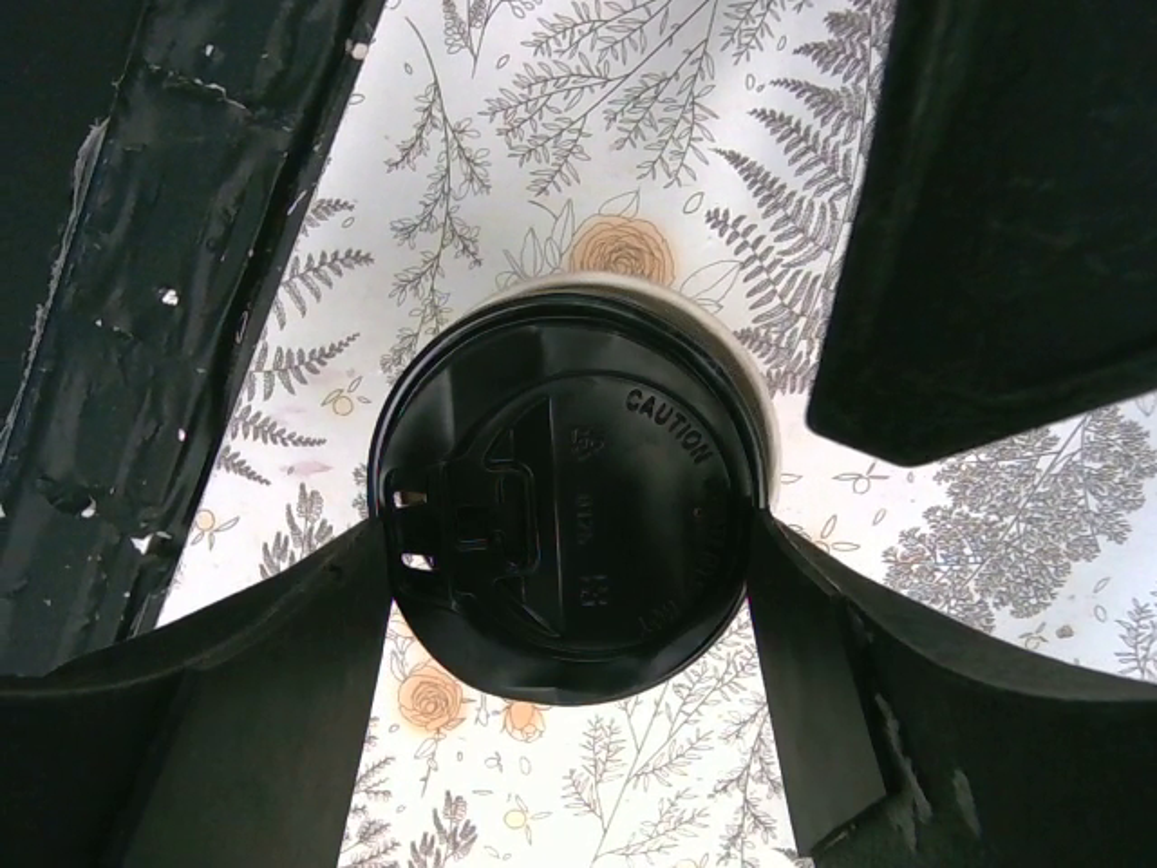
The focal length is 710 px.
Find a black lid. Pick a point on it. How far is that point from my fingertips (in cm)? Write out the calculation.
Where the fingertips would meet: pixel (572, 533), depth ≈ 14.9 cm
Black lid: pixel (568, 474), depth ≈ 14.1 cm
Forward = object depth - fingertip depth = 14.1 - 14.9 = -0.8 cm
Right of the fingertips ≈ -0.1 cm
Down from the fingertips ≈ -1.3 cm
Distance = √(forward² + right² + down²) = √((-0.8)² + (-0.1)² + (-1.3)²) = 1.5 cm
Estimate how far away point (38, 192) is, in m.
0.258
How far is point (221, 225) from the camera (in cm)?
26.4
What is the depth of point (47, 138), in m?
0.255
